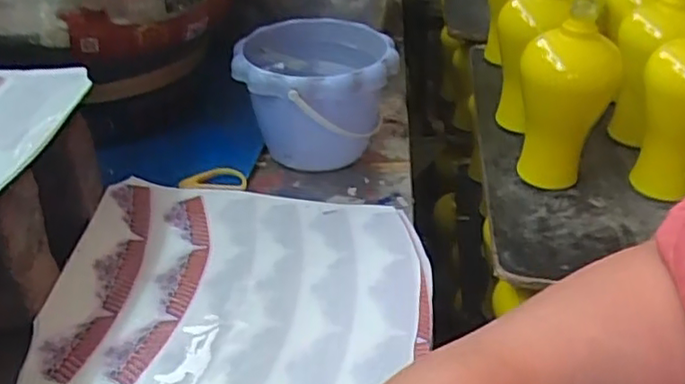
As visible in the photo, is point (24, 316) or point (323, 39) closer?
point (24, 316)

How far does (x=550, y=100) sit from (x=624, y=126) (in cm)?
27.9

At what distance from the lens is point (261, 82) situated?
55.8 centimetres

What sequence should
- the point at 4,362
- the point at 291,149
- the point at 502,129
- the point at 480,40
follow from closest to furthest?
the point at 4,362, the point at 291,149, the point at 502,129, the point at 480,40

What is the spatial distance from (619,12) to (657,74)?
25.0cm

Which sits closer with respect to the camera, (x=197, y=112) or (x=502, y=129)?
(x=197, y=112)

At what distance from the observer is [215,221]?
1.837 ft

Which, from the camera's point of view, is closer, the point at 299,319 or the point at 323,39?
the point at 299,319

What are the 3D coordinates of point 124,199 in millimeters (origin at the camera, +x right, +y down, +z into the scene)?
(-188, 7, 555)

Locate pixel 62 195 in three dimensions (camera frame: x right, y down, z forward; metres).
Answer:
(-0.204, 0.002, 0.468)

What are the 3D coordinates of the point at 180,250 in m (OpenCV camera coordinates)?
(-0.135, 0.049, 0.537)

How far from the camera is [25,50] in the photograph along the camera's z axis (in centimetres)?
52.9

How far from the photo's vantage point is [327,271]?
20.35 inches

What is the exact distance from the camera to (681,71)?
68.7 cm

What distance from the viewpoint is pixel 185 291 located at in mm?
498

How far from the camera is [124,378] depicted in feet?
1.406

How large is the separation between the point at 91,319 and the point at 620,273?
14.03 inches

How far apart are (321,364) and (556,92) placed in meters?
0.379

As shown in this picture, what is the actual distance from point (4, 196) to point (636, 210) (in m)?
0.637

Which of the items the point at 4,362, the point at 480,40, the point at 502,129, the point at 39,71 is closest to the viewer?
the point at 4,362

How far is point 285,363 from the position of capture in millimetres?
442

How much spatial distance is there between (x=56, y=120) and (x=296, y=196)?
0.227m

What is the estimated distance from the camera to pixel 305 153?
24.98 inches
